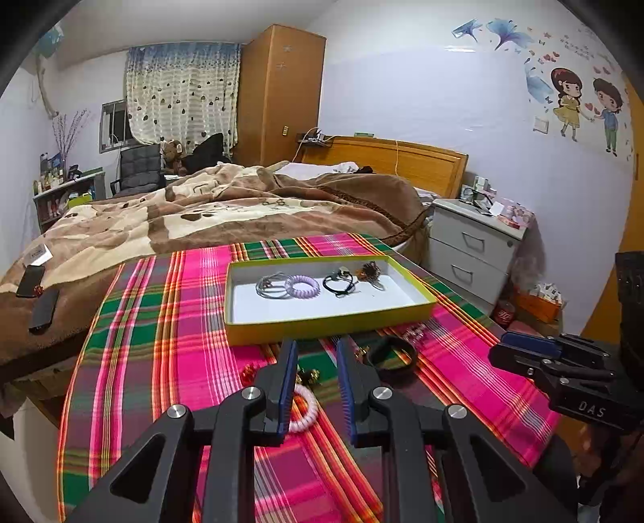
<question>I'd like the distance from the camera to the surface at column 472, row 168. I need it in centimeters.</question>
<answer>Roughly 109.7 cm from the viewpoint.</answer>
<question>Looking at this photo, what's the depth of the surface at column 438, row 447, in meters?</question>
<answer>0.062 m.</answer>
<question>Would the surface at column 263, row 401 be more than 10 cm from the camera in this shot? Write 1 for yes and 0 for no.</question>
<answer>0</answer>
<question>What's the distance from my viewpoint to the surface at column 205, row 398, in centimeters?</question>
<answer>19.8 cm.</answer>
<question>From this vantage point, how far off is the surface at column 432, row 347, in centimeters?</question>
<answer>About 28.6 cm.</answer>
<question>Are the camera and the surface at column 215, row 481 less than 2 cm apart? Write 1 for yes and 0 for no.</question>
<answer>0</answer>
